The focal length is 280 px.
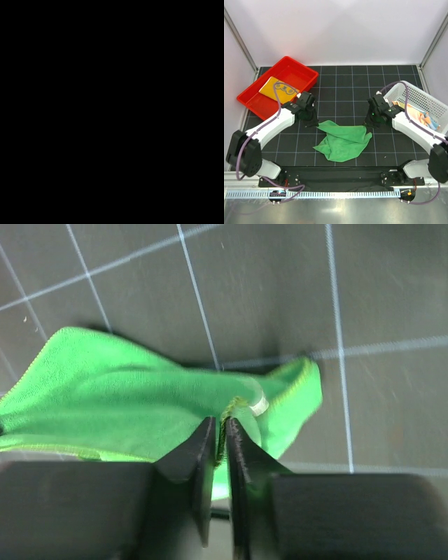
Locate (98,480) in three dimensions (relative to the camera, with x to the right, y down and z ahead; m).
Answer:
(-0.015, 0.011, 0.033)

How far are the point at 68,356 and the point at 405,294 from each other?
291 millimetres

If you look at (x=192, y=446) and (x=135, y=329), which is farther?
(x=135, y=329)

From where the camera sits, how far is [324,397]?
0.737 ft

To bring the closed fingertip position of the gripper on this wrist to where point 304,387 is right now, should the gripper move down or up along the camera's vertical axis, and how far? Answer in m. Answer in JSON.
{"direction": "up", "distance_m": 0.022}

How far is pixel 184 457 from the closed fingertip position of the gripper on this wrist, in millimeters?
62

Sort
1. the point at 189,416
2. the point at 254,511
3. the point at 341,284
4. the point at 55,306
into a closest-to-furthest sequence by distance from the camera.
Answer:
the point at 254,511 < the point at 341,284 < the point at 189,416 < the point at 55,306

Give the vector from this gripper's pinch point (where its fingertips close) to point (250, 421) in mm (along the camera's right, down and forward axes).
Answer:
(21, 3, 43)

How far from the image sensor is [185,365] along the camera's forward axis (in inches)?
10.32

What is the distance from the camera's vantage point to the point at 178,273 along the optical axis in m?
0.225

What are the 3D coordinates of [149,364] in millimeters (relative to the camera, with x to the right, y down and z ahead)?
(-73, -26, 264)

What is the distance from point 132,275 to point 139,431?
5.38 inches

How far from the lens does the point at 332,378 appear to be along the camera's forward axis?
21.5 centimetres

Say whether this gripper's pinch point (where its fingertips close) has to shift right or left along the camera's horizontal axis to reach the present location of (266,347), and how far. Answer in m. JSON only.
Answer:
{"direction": "right", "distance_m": 0.037}

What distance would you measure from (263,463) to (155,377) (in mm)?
187

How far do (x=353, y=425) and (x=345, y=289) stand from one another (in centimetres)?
10.8

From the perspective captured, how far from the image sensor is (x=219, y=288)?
21.7cm

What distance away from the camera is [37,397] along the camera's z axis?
265mm

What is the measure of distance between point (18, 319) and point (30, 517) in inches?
15.13

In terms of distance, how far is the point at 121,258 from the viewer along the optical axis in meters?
0.238

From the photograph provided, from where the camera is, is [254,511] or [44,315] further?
[44,315]

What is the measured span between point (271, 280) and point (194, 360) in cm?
9.8

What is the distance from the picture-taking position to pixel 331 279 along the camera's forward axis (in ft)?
0.607

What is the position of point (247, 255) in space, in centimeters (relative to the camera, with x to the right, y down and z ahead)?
(1.6, -10.0, 19.9)

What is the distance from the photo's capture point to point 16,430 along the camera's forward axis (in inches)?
10.05

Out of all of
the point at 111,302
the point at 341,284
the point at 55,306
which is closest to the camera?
the point at 341,284

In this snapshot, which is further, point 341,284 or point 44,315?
point 44,315
